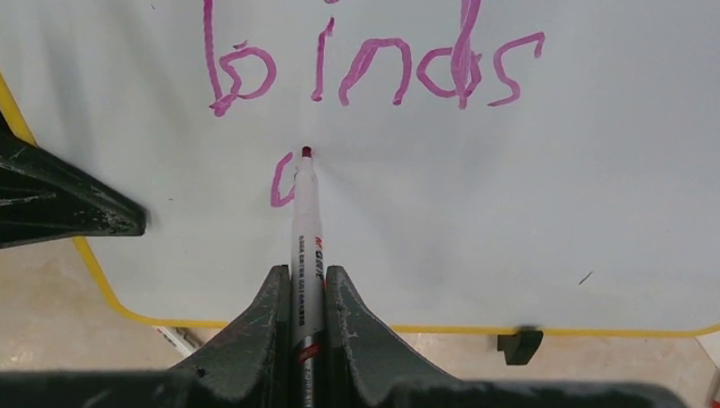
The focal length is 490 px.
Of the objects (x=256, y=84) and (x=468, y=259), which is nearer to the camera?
(x=256, y=84)

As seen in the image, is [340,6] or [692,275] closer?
[340,6]

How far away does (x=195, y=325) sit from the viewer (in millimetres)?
273

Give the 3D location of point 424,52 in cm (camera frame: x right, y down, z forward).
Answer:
(2.0, -4.8, 15.8)

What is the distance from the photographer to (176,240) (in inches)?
8.62

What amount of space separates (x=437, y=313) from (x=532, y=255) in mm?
63

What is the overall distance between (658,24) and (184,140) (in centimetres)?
16.1

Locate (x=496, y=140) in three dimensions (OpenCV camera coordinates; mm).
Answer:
(50, -23, 186)

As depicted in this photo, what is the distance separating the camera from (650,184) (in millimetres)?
206

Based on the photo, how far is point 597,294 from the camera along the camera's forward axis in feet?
0.867

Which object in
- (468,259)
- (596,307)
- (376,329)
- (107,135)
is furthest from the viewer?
(596,307)

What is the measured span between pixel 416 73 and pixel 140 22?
0.088m

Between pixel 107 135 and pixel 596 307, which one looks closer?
pixel 107 135

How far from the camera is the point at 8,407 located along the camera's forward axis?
0.030 metres

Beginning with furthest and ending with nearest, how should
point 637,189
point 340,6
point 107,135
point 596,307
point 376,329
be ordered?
1. point 596,307
2. point 637,189
3. point 107,135
4. point 340,6
5. point 376,329

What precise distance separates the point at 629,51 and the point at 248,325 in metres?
0.146

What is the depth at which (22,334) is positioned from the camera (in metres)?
0.282

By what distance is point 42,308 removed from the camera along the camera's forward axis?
283 mm

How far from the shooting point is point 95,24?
144 millimetres

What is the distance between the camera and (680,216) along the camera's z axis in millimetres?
220

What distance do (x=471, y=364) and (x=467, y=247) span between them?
0.119 meters

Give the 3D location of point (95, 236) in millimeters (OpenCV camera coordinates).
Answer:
(-114, 14, 203)

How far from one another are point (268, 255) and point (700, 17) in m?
0.182
